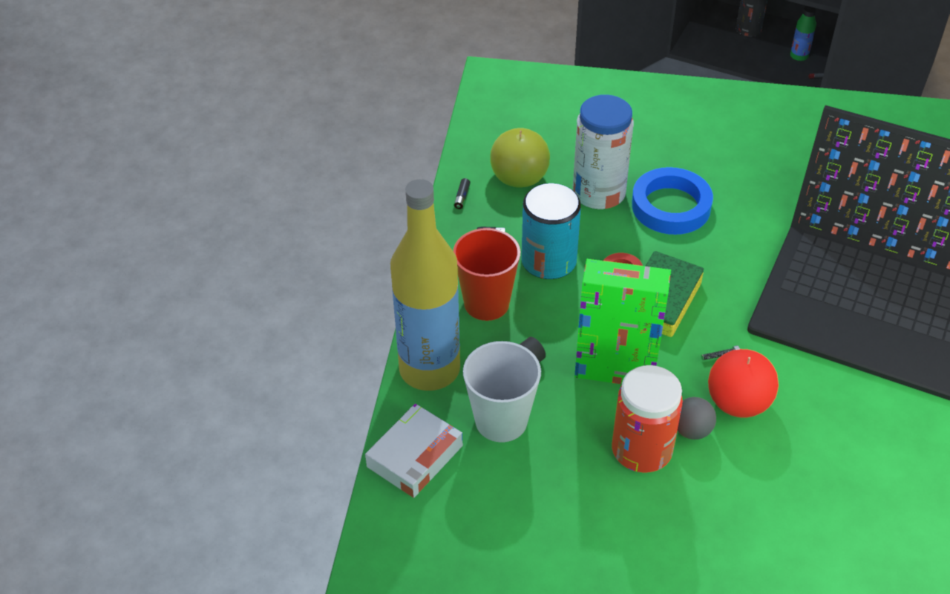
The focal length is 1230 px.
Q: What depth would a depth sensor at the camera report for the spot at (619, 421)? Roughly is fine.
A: 1.4 m
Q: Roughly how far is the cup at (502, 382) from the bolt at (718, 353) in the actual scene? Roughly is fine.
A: 0.3 m
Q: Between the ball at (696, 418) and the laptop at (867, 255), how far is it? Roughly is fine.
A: 0.4 m
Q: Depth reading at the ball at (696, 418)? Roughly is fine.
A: 1.4 m
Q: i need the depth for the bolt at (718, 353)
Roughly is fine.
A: 1.5 m
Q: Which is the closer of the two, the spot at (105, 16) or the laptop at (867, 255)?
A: the laptop at (867, 255)
